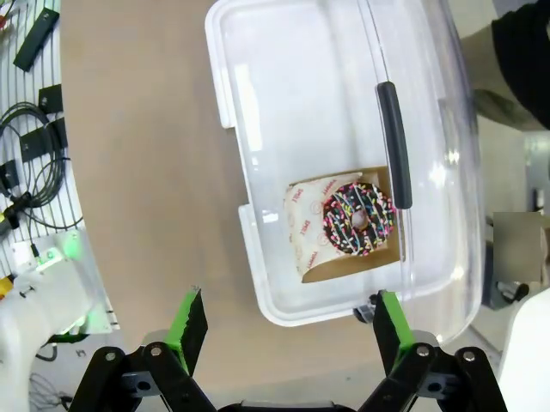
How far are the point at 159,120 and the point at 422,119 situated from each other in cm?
35.9

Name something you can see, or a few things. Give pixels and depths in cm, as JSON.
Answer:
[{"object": "chocolate sprinkled donut", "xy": [358, 219], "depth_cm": 37.3}]

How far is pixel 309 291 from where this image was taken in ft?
1.363

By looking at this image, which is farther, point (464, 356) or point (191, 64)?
point (191, 64)

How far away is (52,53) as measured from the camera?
0.480 m

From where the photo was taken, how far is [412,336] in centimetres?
9.7

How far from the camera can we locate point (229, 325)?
44.0 centimetres

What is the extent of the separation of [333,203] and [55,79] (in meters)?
0.606

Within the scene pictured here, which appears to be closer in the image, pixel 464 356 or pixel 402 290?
pixel 464 356

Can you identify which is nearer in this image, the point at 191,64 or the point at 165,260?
the point at 191,64

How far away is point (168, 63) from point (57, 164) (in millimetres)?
344

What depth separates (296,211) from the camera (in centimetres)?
38.9

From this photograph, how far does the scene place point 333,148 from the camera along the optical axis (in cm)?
39.1

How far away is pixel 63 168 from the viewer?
0.522 metres

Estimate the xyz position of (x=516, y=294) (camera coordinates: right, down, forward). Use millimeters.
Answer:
(885, 300, 866)

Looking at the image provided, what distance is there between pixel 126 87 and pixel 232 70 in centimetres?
15.1

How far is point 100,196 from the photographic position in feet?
1.306

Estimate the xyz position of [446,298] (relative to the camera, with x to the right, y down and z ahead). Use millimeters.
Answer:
(276, 138, 436)
